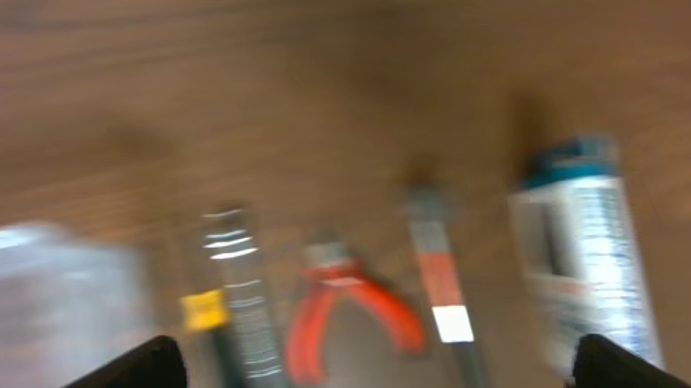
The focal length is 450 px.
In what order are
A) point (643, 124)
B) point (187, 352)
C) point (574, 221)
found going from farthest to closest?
point (643, 124) > point (187, 352) > point (574, 221)

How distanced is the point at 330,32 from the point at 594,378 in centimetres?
28.3

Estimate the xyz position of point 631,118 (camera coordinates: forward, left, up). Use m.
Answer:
(0.314, -0.207, 0.054)

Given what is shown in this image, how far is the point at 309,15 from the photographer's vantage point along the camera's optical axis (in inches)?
12.55

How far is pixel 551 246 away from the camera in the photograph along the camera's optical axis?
0.839 ft

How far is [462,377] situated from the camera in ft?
0.96

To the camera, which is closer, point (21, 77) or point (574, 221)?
point (574, 221)

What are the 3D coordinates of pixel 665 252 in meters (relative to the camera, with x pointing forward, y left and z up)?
(0.303, -0.226, -0.041)

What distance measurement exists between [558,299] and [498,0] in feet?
0.70

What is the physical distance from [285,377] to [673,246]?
0.929 feet

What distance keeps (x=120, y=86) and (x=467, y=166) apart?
24.1 cm

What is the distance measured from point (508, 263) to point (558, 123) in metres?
0.11

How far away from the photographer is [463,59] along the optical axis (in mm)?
317

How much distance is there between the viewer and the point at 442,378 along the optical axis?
291mm

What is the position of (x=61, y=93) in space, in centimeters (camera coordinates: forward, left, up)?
(31.0, 18.7, 6.6)

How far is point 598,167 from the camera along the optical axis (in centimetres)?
23.2

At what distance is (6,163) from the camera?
30.4cm

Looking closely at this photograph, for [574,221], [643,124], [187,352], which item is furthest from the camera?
[643,124]

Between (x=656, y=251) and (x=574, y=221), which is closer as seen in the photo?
(x=574, y=221)

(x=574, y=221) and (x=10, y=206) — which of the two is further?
(x=10, y=206)

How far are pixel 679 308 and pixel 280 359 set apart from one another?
10.93 inches

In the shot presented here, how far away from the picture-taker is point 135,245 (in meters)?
0.30

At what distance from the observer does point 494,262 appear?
0.30 m
